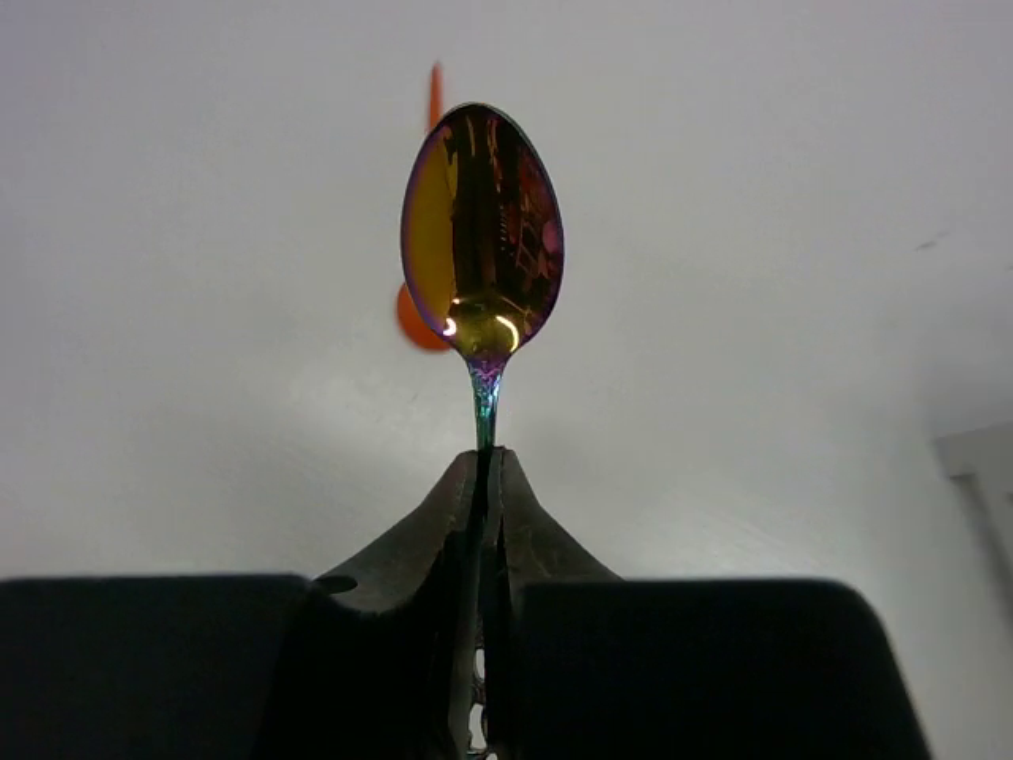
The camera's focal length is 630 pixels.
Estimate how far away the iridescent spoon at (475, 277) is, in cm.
13.3
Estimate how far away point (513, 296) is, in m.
0.129
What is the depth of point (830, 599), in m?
0.033
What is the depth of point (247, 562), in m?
0.301
